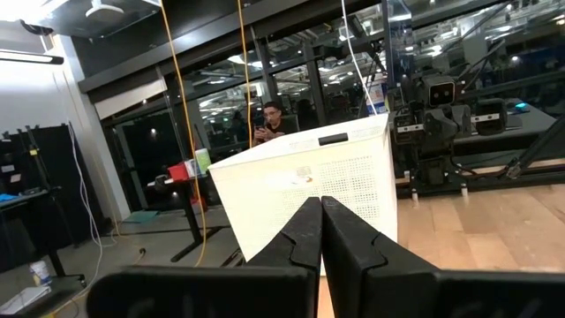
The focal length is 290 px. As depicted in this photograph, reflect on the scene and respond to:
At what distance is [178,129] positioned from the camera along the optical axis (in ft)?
13.25

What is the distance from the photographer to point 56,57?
3682 millimetres

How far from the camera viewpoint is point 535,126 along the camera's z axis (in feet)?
2.73

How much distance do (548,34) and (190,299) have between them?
4.10 meters

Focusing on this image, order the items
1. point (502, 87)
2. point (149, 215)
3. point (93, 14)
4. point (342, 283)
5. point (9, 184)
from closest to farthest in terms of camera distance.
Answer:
point (342, 283)
point (9, 184)
point (502, 87)
point (93, 14)
point (149, 215)

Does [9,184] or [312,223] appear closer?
[312,223]

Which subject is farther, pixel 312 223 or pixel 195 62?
pixel 195 62

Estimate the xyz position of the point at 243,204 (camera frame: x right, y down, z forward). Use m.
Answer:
(-0.070, 0.071, 0.479)

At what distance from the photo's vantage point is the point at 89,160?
4.05m

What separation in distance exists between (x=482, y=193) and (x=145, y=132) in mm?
4472

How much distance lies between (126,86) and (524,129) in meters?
4.52

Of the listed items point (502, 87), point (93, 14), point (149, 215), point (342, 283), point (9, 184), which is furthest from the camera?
point (149, 215)

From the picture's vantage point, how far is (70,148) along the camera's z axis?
3784 millimetres

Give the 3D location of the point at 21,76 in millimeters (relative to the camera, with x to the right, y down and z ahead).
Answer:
(-3188, -1032, 3424)

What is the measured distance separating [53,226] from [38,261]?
2.428 feet

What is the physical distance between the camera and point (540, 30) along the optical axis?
9.426ft

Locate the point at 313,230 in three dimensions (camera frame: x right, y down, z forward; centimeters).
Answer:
(0.8, 1.8, 7.7)

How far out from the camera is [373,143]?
383 mm

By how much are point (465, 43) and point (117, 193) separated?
5.04 m

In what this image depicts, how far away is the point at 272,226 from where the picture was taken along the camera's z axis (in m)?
0.47

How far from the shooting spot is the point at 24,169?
8.750ft

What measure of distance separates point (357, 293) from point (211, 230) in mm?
3405

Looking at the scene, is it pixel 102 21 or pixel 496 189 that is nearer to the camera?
pixel 496 189
